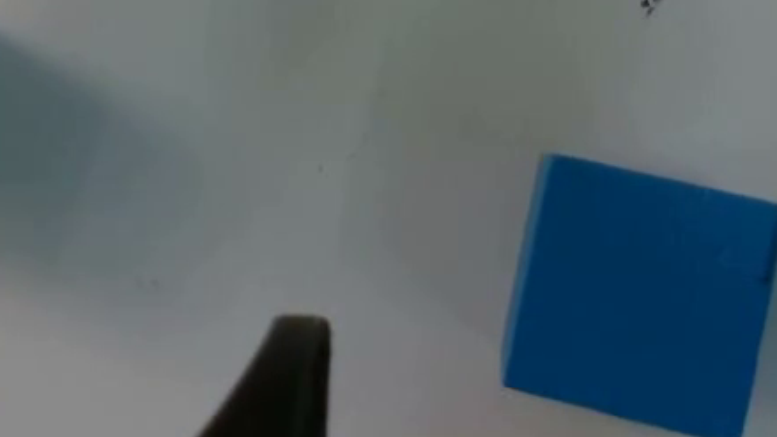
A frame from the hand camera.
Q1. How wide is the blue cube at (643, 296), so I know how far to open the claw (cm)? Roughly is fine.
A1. 5 centimeters

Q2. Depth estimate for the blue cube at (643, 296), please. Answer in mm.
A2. 224 millimeters

